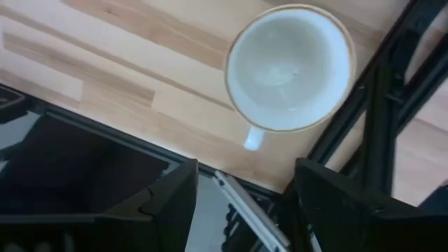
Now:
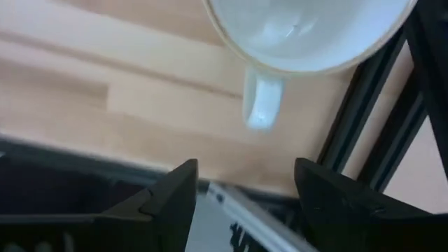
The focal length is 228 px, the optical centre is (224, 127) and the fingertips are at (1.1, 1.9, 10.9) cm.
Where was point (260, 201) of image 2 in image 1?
[250, 190]
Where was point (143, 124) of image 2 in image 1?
[174, 121]
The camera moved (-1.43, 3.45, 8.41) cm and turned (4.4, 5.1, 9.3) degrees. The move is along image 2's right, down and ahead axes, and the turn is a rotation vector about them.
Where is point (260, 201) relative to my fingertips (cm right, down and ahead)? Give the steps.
Match in image 1: (250, 190)
Lens distortion: small
Corrected for the turn = (250, 190) rotated by (-4.4, -5.1, -9.3) degrees = (241, 205)
Disparity in x = 241 − 260 = -19 px
Pixels from centre = 241 − 224 = 17 px
Depth = (focal length × move right − pixels from centre × move ahead) ÷ disparity = (228 × (-1.43) − 17 × 8.41) ÷ (-19) = (-326.04 − 142.97) ÷ (-19) = -469.01 ÷ (-19) = 24.7 cm
Right of the camera = (x − centre x) × depth ÷ focal length = (260 − 224) × 24.7 ÷ 228 = 3.9 cm
Down from the camera = (y − centre y) × depth ÷ focal length = (201 − 127) × 24.7 ÷ 228 = 8.0 cm
From the fingertips = (right, down, depth) − fingertips = (3.9, 8.0, 24.7) − (1.1, 1.9, 10.9) = (2.8, 6.1, 13.8) cm
Between the fingers? no
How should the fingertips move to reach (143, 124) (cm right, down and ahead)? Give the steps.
Match in image 1: (174, 121)
Lens distortion: small
Corrected for the turn = (174, 121) rotated by (-4.4, -5.1, -9.3) degrees = (153, 149)
Disparity in y = 149 − 124 = 25 px
Pixels from centre = 149 − 127 = 22 px
Depth = (focal length × move down − pixels from centre × move ahead) ÷ disparity = (228 × 3.45 − 22 × 8.41) ÷ 25 = (786.6 − 185.02) ÷ 25 = 601.58 ÷ 25 = 24.1 cm
Right of the camera = (x − centre x) × depth ÷ focal length = (143 − 224) × 24.1 ÷ 228 = -8.6 cm
Down from the camera = (y − centre y) × depth ÷ focal length = (124 − 127) × 24.1 ÷ 228 = -0.3 cm
From the fingertips = (right, down, depth) − fingertips = (-8.6, -0.3, 24.1) − (1.1, 1.9, 10.9) = (-9.7, -2.2, 13.2) cm
Between the fingers? no
